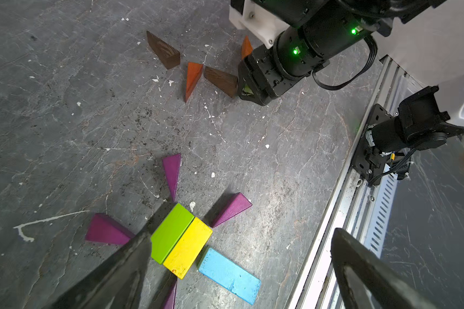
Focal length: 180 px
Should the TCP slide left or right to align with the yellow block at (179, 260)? left
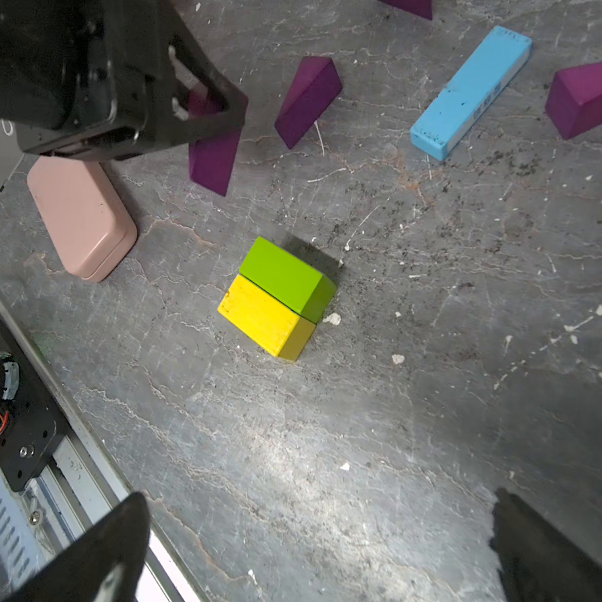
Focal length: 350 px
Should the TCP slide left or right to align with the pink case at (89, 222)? left
